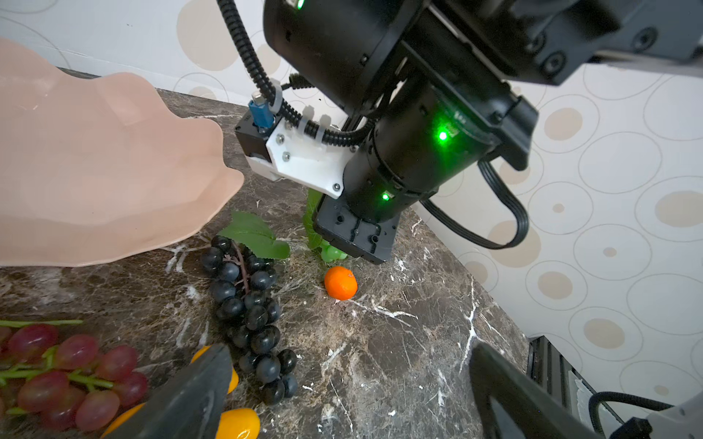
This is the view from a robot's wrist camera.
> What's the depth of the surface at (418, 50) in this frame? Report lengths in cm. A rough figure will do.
11 cm.
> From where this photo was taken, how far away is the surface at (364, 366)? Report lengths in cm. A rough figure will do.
Roughly 28 cm.
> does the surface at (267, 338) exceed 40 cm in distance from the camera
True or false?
False.
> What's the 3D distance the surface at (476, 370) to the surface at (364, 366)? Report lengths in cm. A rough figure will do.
I'd say 22 cm.
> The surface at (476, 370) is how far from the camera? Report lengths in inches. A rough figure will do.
Close to 4 in.
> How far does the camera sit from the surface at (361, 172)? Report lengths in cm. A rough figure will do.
17 cm or so.
